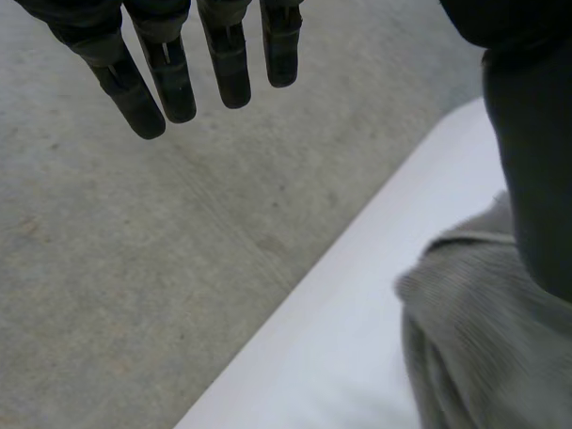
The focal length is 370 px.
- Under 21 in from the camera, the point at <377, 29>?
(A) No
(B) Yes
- (A) No
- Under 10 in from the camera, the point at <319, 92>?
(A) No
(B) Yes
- (A) No
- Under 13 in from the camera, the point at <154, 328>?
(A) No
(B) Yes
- (A) No
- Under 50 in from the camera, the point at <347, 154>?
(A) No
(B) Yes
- (B) Yes
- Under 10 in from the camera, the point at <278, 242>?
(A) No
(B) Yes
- (A) No
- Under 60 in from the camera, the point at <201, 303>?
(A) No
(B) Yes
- (B) Yes
